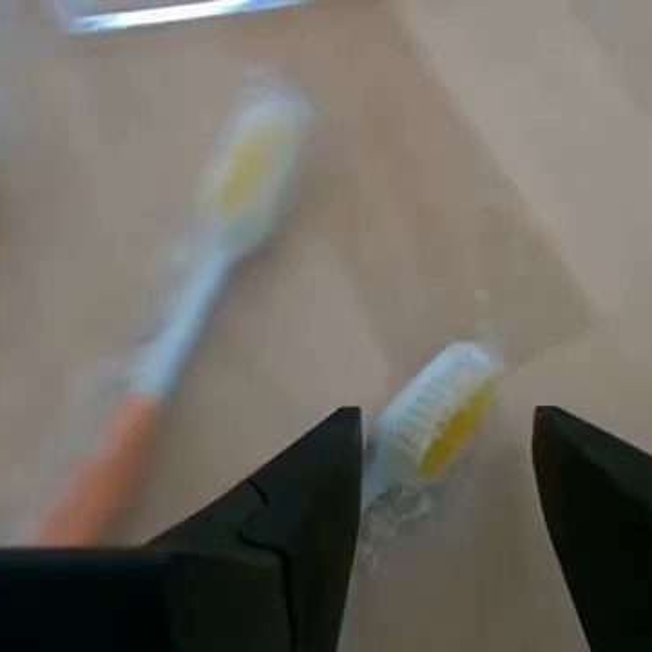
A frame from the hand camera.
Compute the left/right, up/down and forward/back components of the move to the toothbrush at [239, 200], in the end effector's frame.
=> 1.8 inches to the left; 1.4 inches up; 1.8 inches forward
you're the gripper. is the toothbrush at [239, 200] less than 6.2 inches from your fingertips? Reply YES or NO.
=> YES
